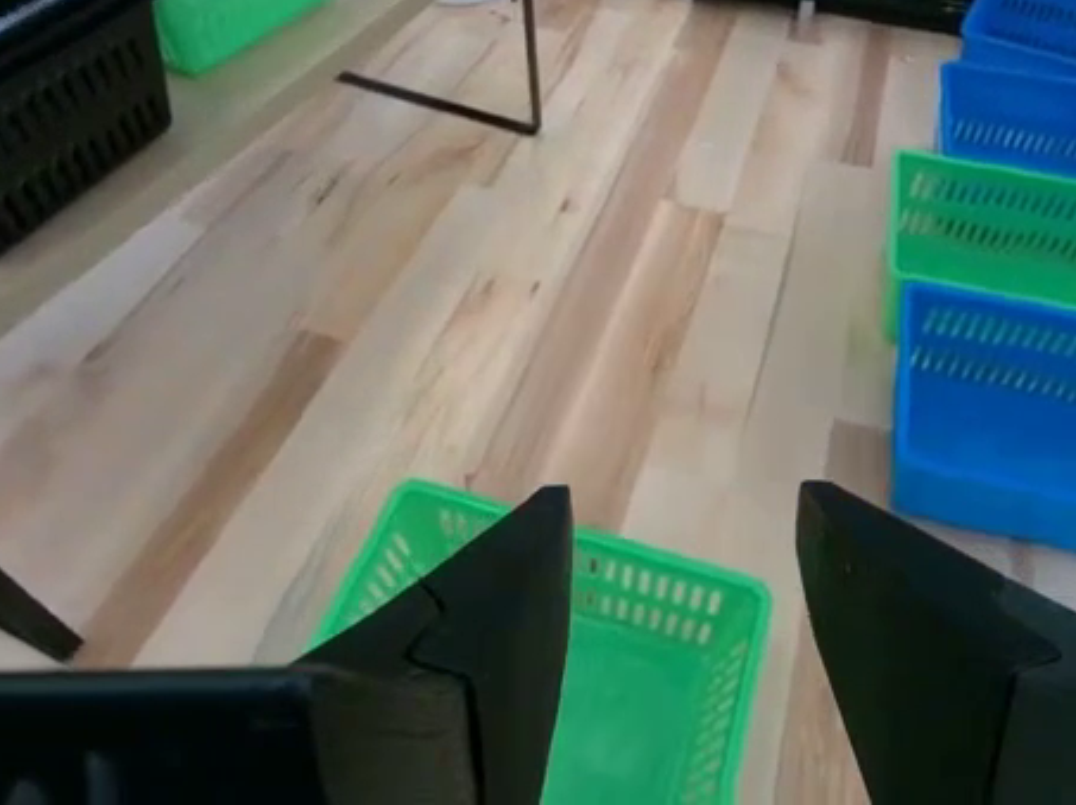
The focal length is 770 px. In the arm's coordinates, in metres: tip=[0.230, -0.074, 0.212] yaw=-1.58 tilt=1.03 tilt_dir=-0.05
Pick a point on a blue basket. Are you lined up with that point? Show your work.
Blue basket: pixel (1072, 440)
Spot straight below the gripper: below the picture
Offset right in the picture: about 0.246 m
Offset up in the picture: about 0.176 m
Picture right, in the arm's axes = (cos(yaw), sin(yaw)) = (cos(-1.58), sin(-1.58)) = (-0.009, -1.000)
Picture up, in the arm's axes = (-sin(yaw), cos(yaw)) = (1.000, -0.009)
Move = offset right * picture right + offset up * picture up = 0.246 * (-0.009, -1.000) + 0.176 * (1.000, -0.009) = (0.174, -0.248) m
New position = tip + move = (0.230, -0.074) + (0.174, -0.248) = (0.404, -0.322) m
Length of the move = sqrt(0.174^2 + (-0.248)^2) = 0.303 m
Lined up (within 0.02 m)? 0.303 >= 0.02, so no
